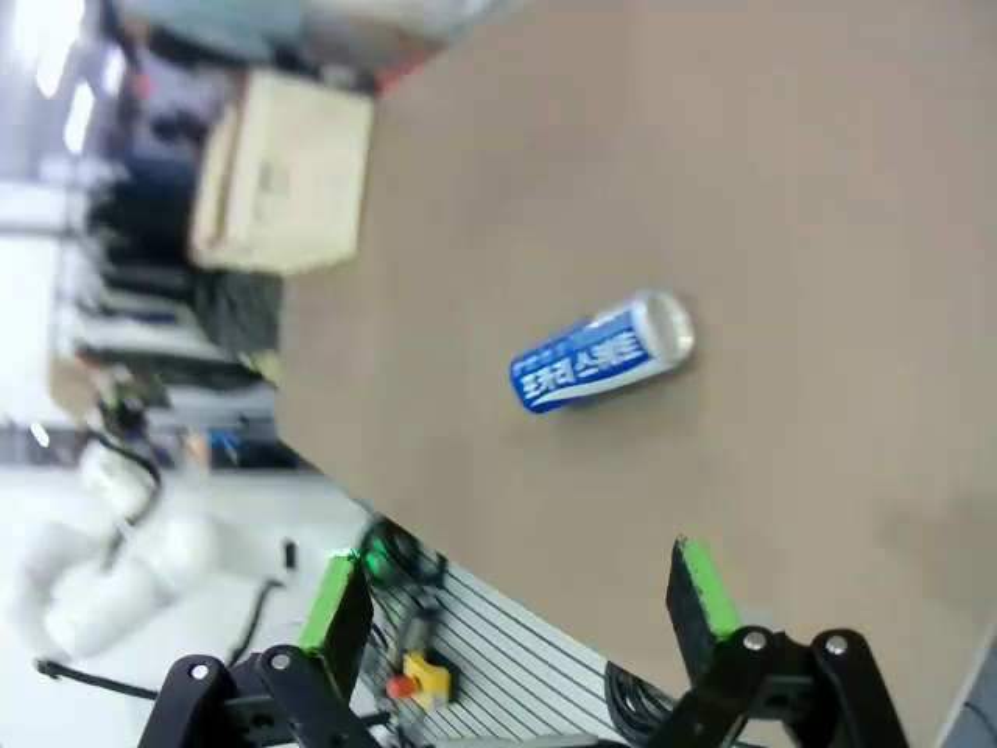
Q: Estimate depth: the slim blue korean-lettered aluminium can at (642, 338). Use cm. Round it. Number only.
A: 32
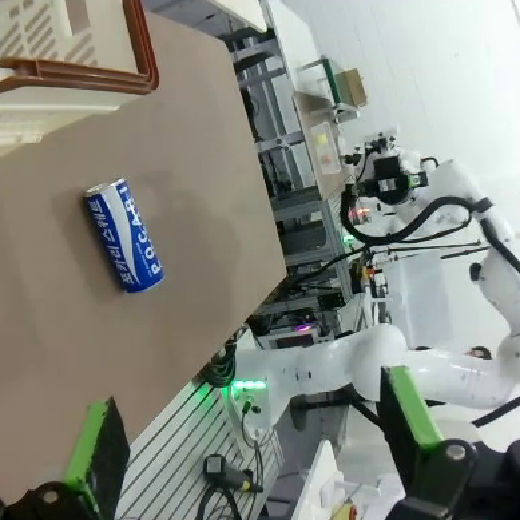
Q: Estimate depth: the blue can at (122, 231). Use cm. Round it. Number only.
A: 54
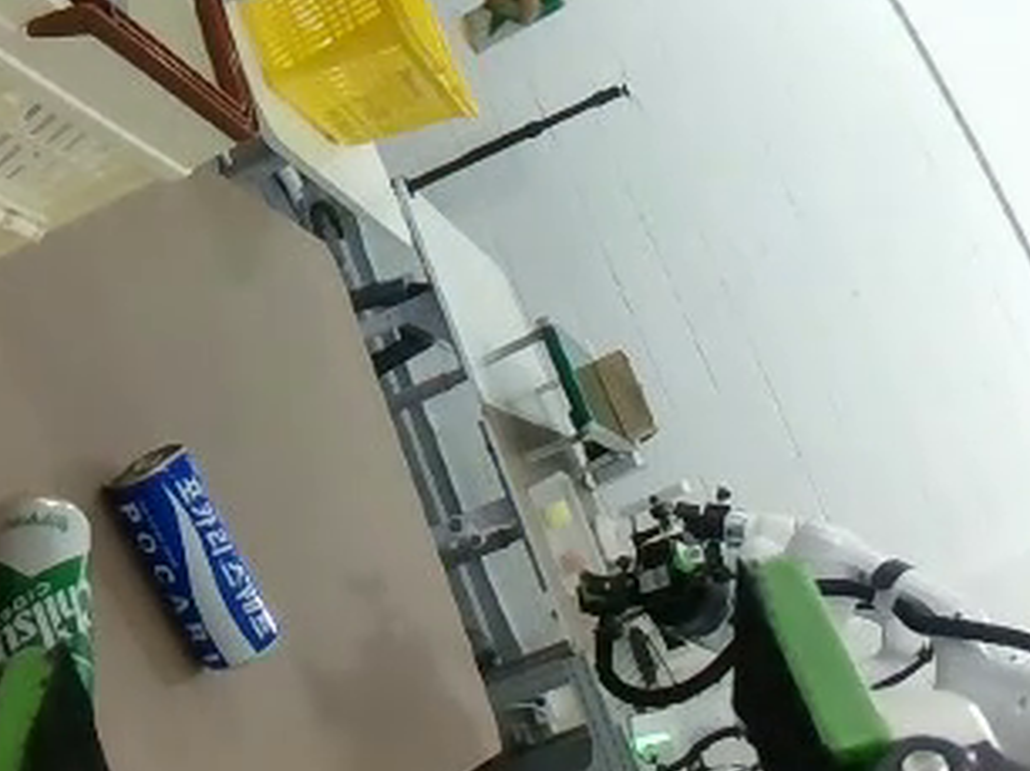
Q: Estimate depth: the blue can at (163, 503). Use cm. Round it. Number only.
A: 68
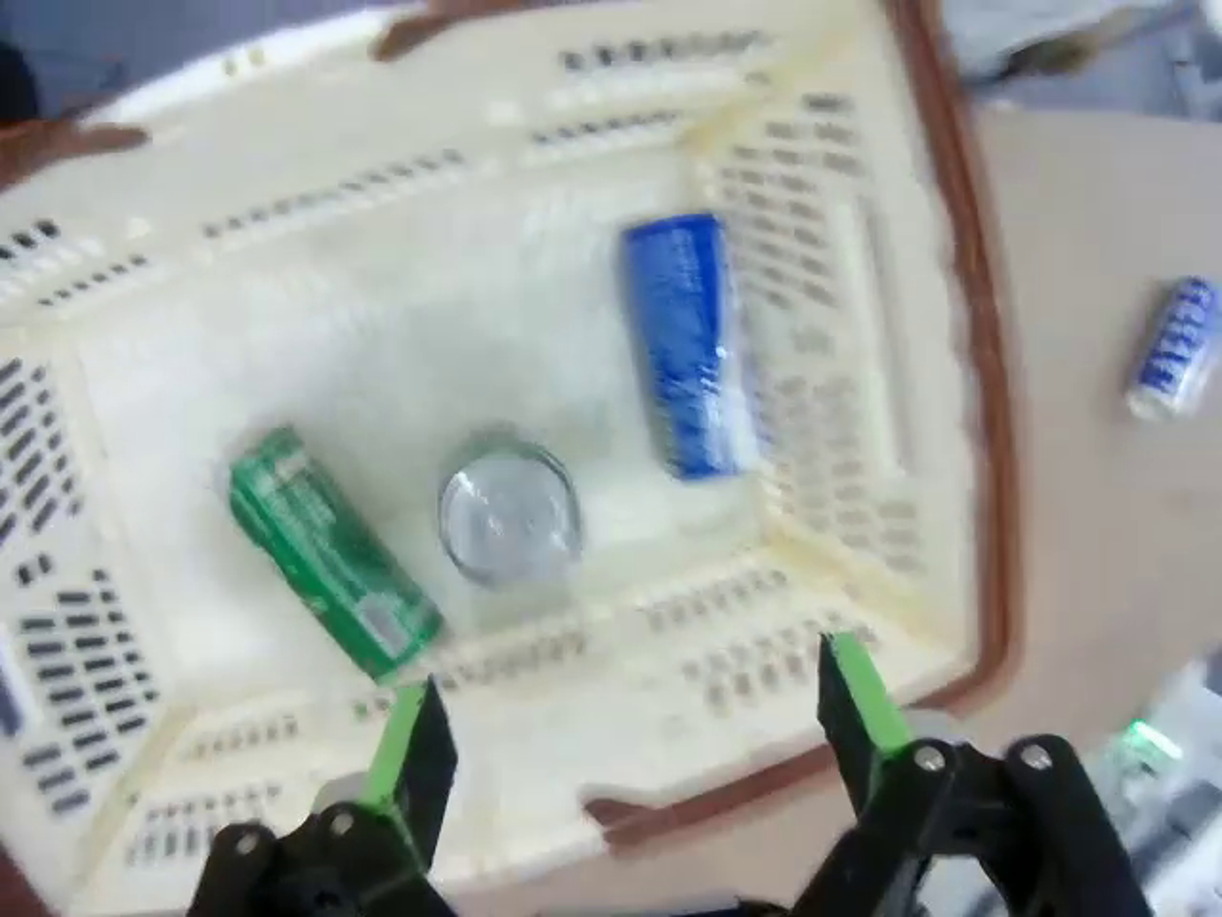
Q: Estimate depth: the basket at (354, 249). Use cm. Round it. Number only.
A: 33
